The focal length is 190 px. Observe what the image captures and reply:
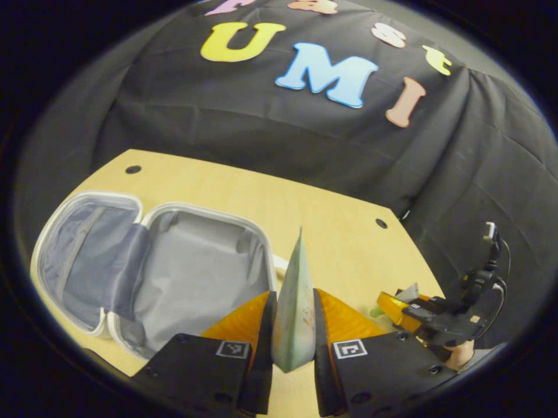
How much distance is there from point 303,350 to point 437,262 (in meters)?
1.221

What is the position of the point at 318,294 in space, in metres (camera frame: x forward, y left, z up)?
(0.114, -0.026, -0.068)

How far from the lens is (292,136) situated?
2.546 ft

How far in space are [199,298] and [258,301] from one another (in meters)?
0.212

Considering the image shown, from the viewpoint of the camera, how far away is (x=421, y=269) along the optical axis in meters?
0.483

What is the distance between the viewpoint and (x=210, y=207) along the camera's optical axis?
1.519 ft

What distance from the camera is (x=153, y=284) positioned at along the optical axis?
0.778ft

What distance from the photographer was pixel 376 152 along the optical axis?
31.09 inches

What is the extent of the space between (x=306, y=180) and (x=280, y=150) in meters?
0.216

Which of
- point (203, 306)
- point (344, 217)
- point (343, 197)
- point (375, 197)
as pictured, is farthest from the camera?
point (375, 197)

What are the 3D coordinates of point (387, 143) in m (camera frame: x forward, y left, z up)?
(0.752, -0.529, 0.373)

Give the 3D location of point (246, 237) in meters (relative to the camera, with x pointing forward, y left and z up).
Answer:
(0.352, 0.063, -0.063)

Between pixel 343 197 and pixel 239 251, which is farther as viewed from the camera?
pixel 343 197

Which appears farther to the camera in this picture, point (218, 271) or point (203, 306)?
point (218, 271)

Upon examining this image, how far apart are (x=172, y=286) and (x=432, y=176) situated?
121.4cm

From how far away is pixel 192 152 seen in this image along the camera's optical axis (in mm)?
810

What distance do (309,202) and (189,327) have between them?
0.545m

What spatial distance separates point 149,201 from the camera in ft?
1.325

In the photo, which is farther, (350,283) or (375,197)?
(375,197)

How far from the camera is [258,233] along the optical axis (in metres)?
0.339

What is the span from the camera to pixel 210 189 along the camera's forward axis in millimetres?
530

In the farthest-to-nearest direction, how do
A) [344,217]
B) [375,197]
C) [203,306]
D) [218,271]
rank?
[375,197]
[344,217]
[218,271]
[203,306]

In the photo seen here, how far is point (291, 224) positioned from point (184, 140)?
2.332 ft
